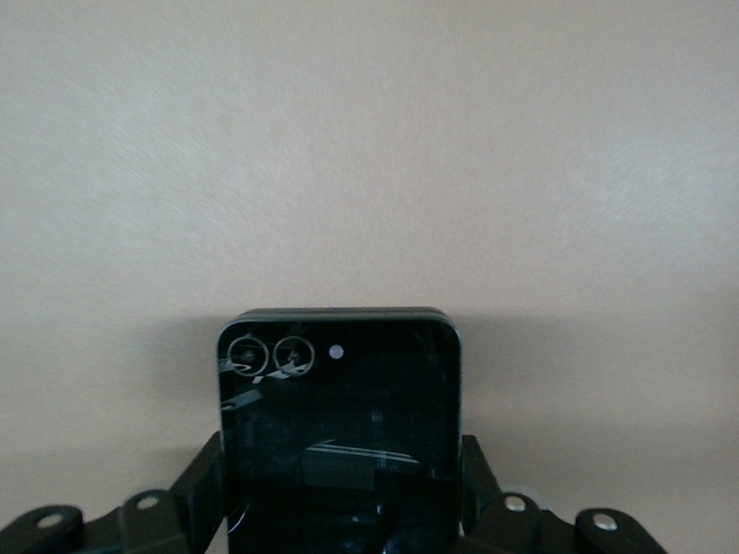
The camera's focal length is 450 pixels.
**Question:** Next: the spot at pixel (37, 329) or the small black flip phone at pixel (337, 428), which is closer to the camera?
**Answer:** the small black flip phone at pixel (337, 428)

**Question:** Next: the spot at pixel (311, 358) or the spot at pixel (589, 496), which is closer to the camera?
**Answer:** the spot at pixel (311, 358)

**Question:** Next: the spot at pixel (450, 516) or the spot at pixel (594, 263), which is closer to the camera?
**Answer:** the spot at pixel (450, 516)

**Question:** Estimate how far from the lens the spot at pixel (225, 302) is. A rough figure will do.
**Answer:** roughly 0.17 m

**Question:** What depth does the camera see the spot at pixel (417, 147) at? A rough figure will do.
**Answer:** roughly 0.18 m

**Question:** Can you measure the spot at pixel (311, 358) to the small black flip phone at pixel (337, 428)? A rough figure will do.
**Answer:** roughly 0.02 m

